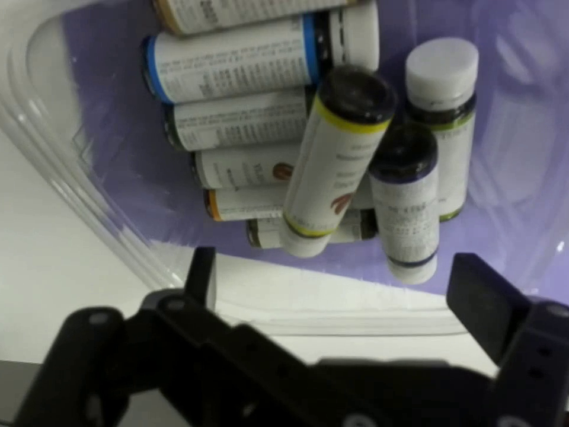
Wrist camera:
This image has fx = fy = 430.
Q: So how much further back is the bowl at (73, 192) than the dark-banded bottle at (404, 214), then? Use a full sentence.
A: Along the optical axis, the bowl at (73, 192) is offset behind the dark-banded bottle at (404, 214) by 7.8 cm.
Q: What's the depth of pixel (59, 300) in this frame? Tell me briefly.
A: Pixel (59, 300) sits 37.8 cm from the camera.
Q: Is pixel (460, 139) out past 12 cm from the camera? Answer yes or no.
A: yes
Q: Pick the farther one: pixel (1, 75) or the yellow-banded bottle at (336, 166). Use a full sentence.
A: Seen from the camera, of pixel (1, 75) and the yellow-banded bottle at (336, 166) the further one is pixel (1, 75).
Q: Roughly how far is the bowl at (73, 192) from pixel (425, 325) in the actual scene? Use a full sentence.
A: Measured in 3D, the distance from the bowl at (73, 192) to pixel (425, 325) is 27.6 cm.
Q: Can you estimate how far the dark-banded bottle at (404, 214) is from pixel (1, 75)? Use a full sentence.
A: Taking depth into account, pixel (1, 75) and the dark-banded bottle at (404, 214) are 17.7 cm apart.
